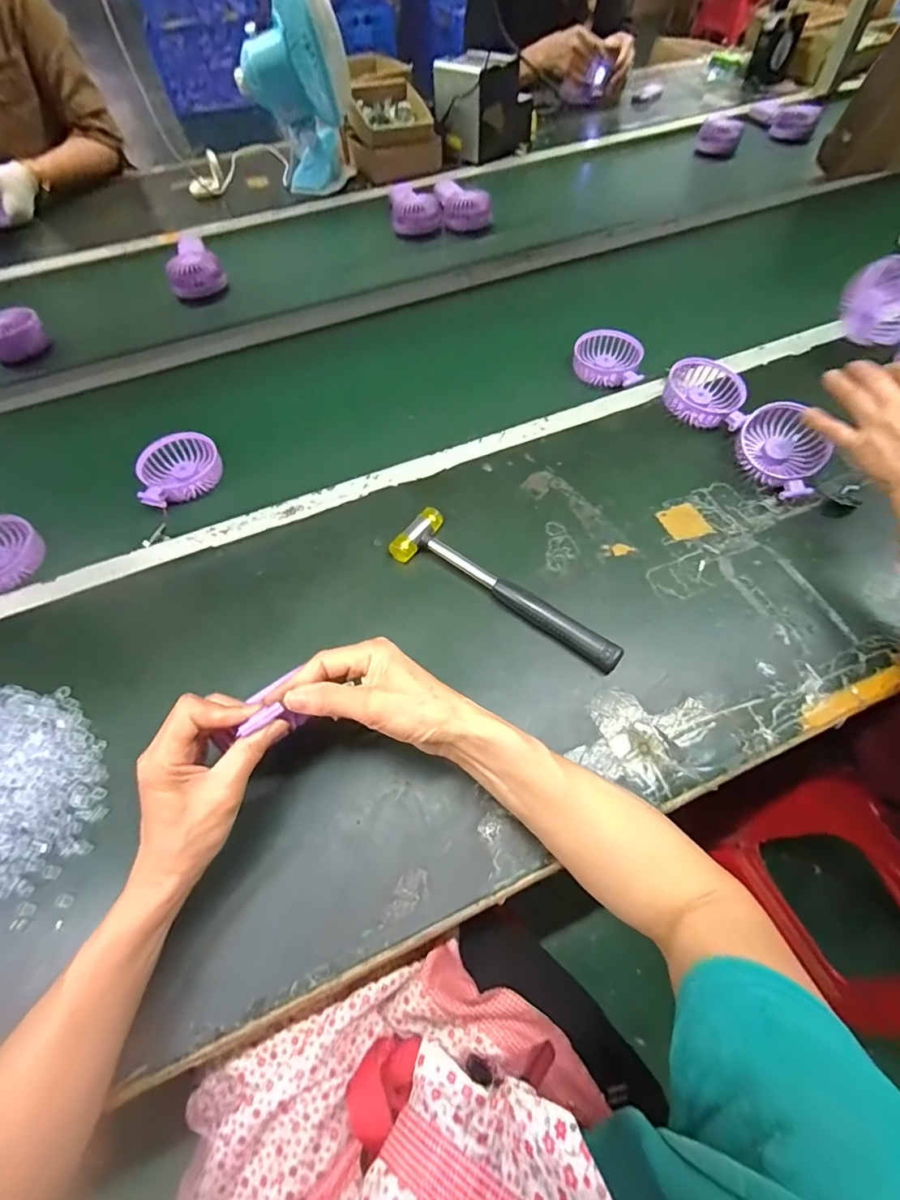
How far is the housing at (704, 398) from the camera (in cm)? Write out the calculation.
Endpoints: (661, 395), (747, 395)
Real size ≈ 10.4 cm
Size in the image = 747 - 661 = 86 px
Focal length ≈ 500 px
Distance = focal length · real size / size in the image = 500 · 10.4 / 86 = 60.5 cm
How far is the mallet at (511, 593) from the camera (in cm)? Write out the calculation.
Endpoints: (407, 526), (605, 674)
Real size ≈ 23.6 cm
Size in the image = √((605 - 407)² + (674 - 526)²) = 247 px
Distance = focal length · real size / size in the image = 500 · 23.6 / 247 = 47.8 cm
